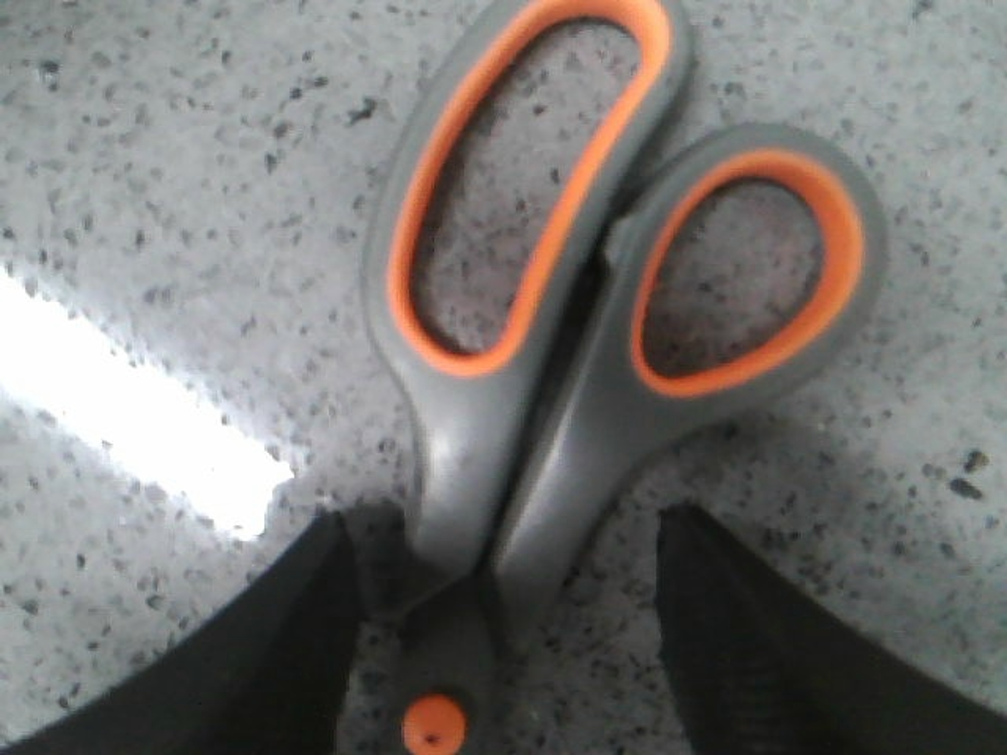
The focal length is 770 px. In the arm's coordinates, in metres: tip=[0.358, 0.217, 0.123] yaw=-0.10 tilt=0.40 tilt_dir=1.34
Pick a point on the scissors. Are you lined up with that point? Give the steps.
Scissors: pixel (520, 486)
Spot straight below the gripper: (512, 564)
Gap right in the picture ≈ 0.002 m
Gap up in the picture ≈ 0.012 m
Picture right, in the arm's axes = (cos(yaw), sin(yaw)) = (cos(-0.10), sin(-0.10)) = (0.995, -0.100)
Picture up, in the arm's axes = (-sin(yaw), cos(yaw)) = (0.100, 0.995)
Move = gap right * picture right + gap up * picture up = 0.002 * (0.995, -0.100) + 0.012 * (0.100, 0.995) = (0.003, 0.012) m
New position = tip + move = (0.358, 0.217) + (0.003, 0.012) = (0.361, 0.229) m
Length of the move = sqrt(0.003^2 + 0.012^2) = 0.012 m
Lined up (within 0.02 m)? 0.012 < 0.02, so yes
